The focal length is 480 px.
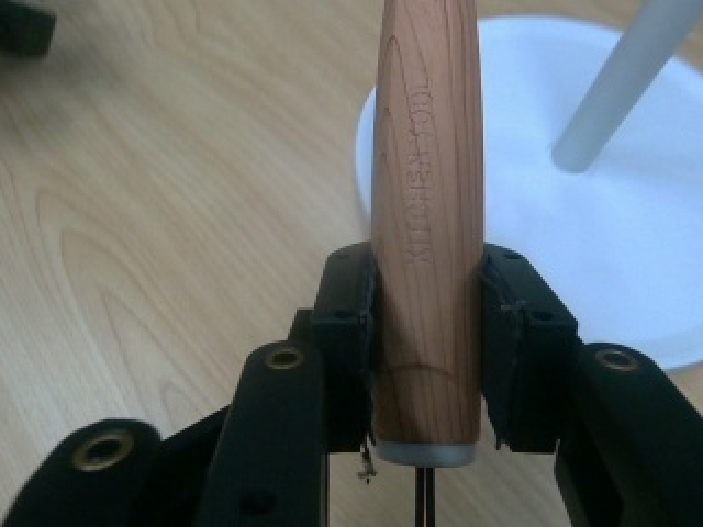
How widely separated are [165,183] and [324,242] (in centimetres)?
8.4

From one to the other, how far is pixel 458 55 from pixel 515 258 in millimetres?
42

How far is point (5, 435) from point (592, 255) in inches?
9.58

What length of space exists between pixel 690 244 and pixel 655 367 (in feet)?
0.586

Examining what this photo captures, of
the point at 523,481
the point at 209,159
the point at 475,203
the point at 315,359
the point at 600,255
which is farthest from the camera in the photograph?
the point at 209,159

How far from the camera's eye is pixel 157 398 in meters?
0.187

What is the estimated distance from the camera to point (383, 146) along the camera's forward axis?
9.4 centimetres

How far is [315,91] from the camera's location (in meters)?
0.264

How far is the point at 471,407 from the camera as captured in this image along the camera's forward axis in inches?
3.56

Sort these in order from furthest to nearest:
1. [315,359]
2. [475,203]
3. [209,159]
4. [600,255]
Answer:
[209,159] > [600,255] > [475,203] > [315,359]

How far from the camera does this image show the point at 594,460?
2.64 inches

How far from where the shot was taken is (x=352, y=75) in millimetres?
269

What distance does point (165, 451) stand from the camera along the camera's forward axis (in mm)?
63

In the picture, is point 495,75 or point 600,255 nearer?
point 600,255

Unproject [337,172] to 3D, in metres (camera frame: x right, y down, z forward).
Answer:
(-0.007, -0.045, 0.238)

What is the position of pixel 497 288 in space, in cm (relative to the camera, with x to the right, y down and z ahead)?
(2.6, 0.5, 8.5)

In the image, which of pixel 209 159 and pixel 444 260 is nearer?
pixel 444 260

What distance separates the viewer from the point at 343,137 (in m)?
0.249

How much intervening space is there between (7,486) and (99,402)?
0.038 metres

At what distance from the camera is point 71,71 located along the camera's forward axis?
0.270m

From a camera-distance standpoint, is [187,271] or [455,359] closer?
[455,359]

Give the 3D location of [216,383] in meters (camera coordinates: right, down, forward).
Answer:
(-0.052, 0.047, 0.189)
